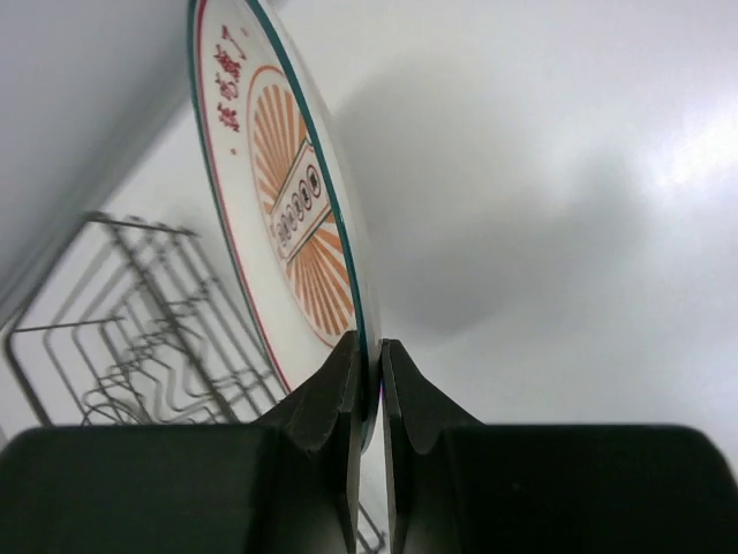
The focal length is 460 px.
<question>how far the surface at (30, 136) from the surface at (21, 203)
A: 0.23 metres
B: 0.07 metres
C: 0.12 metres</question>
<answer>C</answer>
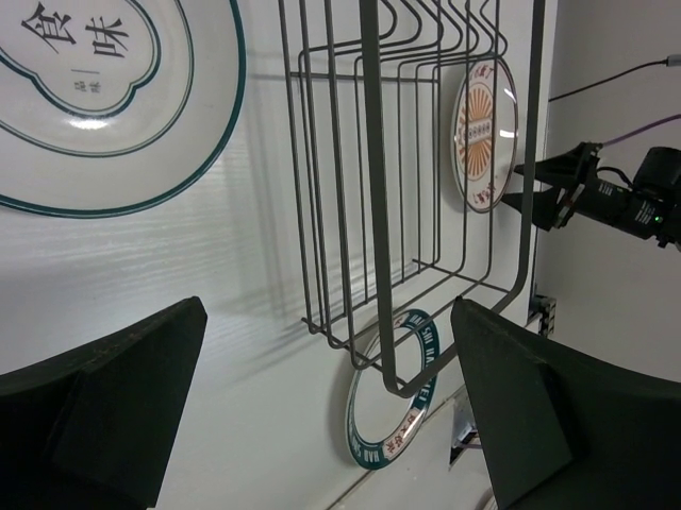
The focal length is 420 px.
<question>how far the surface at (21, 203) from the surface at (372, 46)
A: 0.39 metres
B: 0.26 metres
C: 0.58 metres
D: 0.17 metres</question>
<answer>D</answer>
